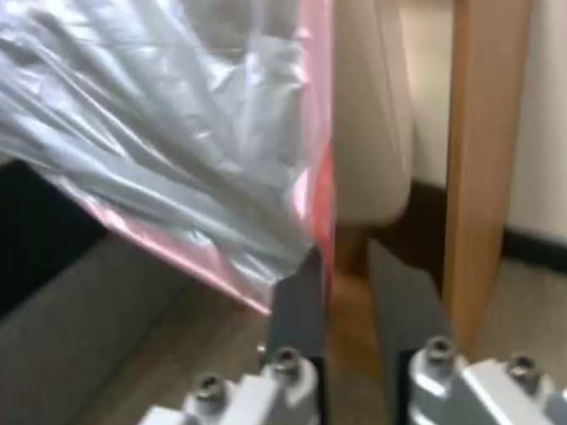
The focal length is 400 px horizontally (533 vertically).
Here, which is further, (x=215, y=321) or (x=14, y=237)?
(x=215, y=321)

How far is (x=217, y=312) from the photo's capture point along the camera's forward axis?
0.753 metres

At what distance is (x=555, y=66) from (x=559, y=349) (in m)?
0.326

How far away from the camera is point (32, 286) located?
534mm

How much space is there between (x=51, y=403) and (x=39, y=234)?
0.199m

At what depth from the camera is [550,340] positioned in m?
0.587

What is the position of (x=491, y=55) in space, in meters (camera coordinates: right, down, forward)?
(0.219, -0.125, 0.404)

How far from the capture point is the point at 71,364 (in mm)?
603

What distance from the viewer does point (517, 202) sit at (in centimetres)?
67.8

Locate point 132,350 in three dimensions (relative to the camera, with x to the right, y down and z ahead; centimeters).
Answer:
(-26.2, 18.1, 70.6)

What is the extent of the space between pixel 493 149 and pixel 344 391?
1.105 ft

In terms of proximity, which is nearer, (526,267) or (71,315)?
(71,315)

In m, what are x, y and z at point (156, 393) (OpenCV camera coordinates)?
(-0.208, 0.223, 0.658)

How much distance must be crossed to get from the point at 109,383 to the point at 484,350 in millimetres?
614

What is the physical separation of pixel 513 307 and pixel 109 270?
2.175 feet

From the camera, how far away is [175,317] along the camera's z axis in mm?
758

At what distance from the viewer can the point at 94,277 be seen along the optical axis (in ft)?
1.990

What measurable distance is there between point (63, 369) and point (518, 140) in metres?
0.765

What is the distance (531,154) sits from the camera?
633mm

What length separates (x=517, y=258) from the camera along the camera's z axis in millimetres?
709

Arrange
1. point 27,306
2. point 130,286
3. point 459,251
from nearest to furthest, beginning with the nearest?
point 459,251 → point 27,306 → point 130,286

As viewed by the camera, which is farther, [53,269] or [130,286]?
[130,286]

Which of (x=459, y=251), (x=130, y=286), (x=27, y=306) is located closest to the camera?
(x=459, y=251)
